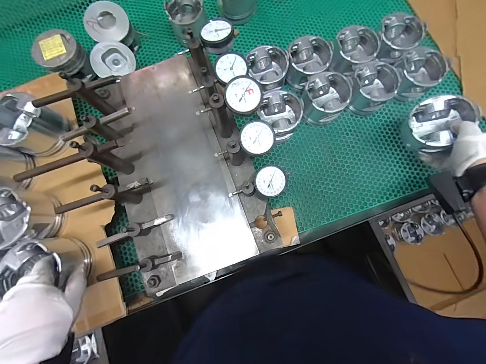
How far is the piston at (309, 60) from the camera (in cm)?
53.5
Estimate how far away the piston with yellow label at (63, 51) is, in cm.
52.9
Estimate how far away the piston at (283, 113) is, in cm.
50.5
